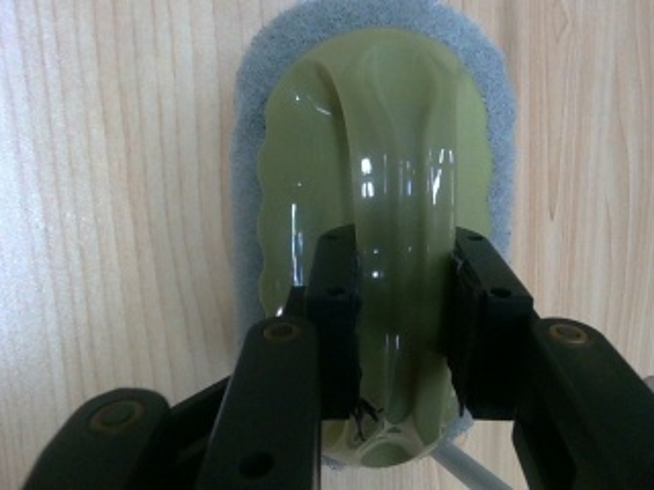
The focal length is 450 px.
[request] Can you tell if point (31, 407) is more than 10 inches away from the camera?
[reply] no
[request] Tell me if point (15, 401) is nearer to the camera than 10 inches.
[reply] yes
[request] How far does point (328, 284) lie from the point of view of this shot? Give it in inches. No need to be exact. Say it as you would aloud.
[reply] three inches
